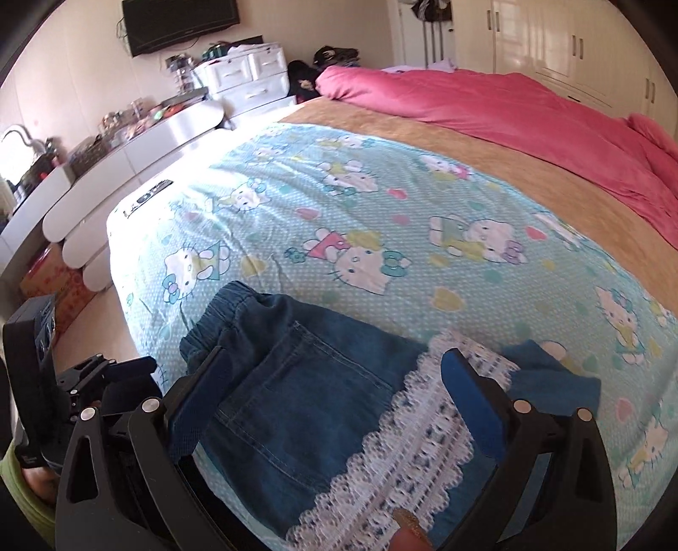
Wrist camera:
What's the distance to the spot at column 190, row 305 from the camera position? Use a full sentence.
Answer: The spot at column 190, row 305 appears at a camera distance of 27.2 cm.
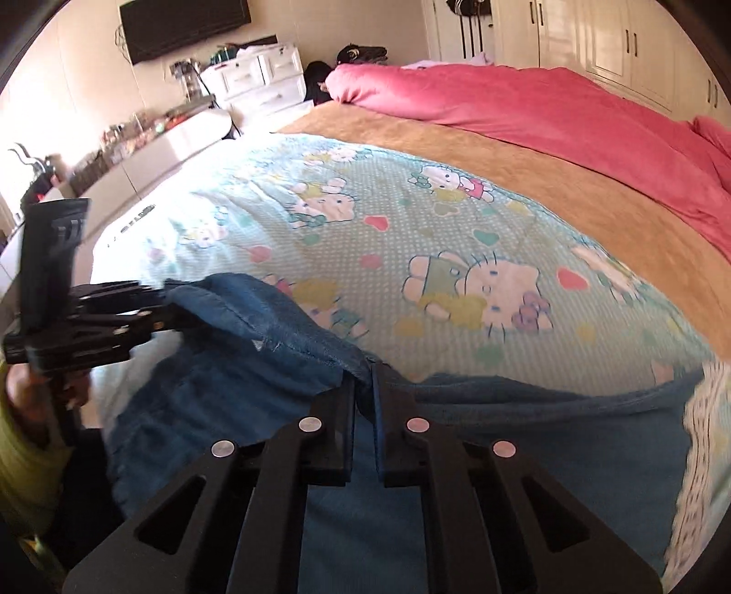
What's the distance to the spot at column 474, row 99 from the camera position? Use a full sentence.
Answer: The spot at column 474, row 99 appears at a camera distance of 44.4 cm.
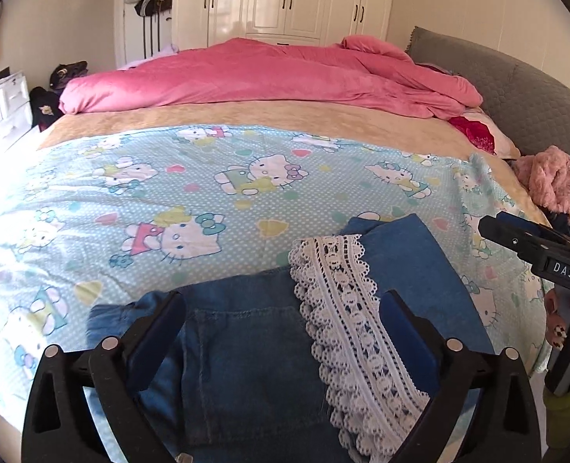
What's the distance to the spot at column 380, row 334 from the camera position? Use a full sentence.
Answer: The spot at column 380, row 334 appears at a camera distance of 17.2 cm.
